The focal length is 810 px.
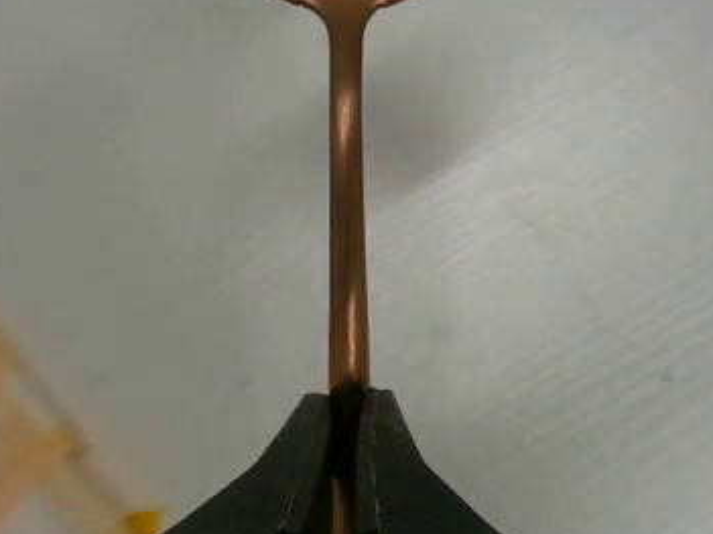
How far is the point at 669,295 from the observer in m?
0.24

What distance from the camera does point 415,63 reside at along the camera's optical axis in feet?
0.83

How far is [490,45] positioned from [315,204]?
0.241ft

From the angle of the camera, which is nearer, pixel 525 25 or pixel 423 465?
pixel 423 465

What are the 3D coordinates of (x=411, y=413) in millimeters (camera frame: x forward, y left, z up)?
(242, -17, -44)

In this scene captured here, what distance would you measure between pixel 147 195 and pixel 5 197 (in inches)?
1.91

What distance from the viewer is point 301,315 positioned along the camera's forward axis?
250mm

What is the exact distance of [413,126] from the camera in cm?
25.2

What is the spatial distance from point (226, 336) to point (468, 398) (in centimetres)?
7.7

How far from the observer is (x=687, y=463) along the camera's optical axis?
23.0cm

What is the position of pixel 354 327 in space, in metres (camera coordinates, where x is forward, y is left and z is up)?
(0.154, 0.000, -0.012)

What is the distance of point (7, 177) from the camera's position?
0.880 feet

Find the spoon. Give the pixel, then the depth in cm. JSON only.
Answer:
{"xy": [346, 179], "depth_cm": 15.3}

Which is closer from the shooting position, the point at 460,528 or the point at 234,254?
the point at 460,528

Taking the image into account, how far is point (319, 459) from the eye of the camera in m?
0.11

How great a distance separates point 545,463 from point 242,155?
5.27 inches

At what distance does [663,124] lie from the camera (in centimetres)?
24.2

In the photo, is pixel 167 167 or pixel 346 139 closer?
pixel 346 139
